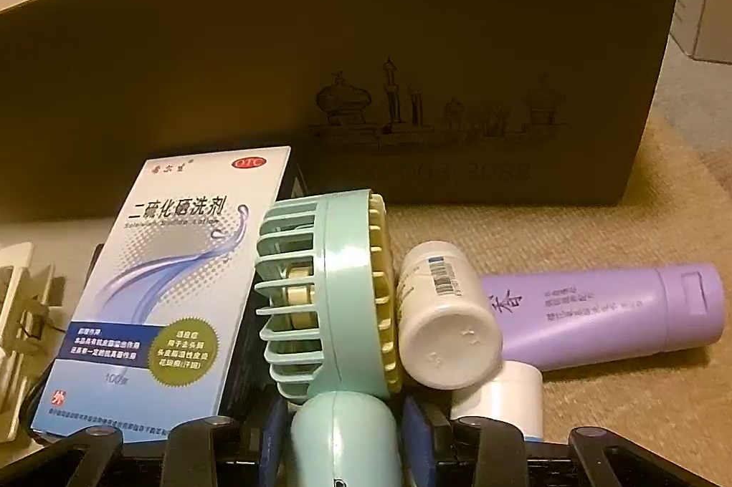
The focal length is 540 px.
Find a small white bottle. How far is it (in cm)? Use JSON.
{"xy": [448, 328], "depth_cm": 13.4}
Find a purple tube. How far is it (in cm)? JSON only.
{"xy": [555, 318], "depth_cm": 16.0}
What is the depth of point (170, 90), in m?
0.181
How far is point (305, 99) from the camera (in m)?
0.181
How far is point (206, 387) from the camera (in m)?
0.140
